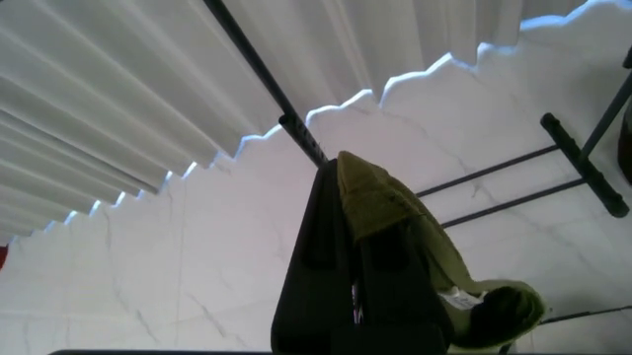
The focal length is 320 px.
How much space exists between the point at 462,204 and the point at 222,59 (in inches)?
40.63

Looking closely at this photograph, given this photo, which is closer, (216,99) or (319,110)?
(216,99)

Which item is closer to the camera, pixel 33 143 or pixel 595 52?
pixel 595 52

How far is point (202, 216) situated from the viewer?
157.5 centimetres

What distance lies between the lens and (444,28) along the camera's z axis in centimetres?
128.6

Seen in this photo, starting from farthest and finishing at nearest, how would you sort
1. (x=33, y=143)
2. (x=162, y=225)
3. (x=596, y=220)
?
(x=162, y=225), (x=33, y=143), (x=596, y=220)

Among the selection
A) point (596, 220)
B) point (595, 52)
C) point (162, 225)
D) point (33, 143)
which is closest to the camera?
point (596, 220)

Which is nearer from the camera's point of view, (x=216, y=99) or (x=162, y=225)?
(x=216, y=99)

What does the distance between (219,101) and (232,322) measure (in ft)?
3.053

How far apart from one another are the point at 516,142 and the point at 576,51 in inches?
18.02

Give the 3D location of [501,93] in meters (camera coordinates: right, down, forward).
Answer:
(0.743, -0.342, 1.273)

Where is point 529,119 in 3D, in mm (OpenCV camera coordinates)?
(796, -218, 1181)

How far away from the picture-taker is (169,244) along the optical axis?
5.163 feet

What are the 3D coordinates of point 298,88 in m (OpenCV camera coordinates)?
(-0.076, -0.410, 1.454)

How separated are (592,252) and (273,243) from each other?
108.4cm

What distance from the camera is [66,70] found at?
3.640ft

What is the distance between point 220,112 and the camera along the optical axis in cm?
149.4

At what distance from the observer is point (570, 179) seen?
104.2 centimetres

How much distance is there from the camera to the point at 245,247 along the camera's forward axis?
140.4cm

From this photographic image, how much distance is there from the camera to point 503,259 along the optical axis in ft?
3.337

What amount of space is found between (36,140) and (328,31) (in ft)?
4.314

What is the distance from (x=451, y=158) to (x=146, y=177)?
1509 millimetres

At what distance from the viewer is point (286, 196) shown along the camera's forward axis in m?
1.440
